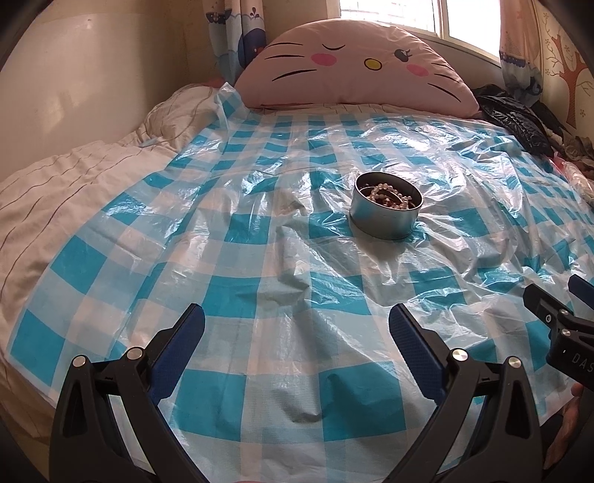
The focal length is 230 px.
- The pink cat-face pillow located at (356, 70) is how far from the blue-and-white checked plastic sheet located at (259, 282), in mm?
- 891 millimetres.
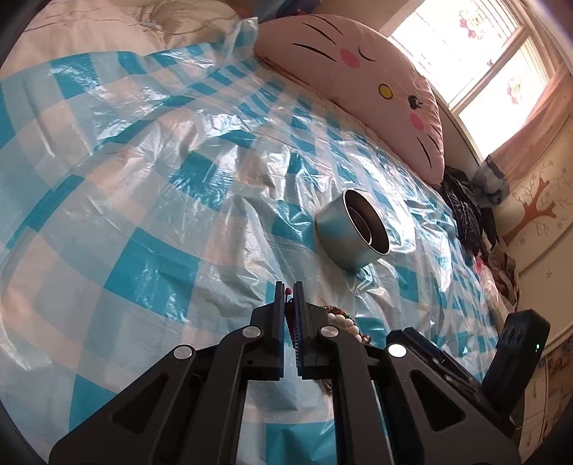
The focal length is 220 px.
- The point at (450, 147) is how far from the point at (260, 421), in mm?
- 1478 millimetres.
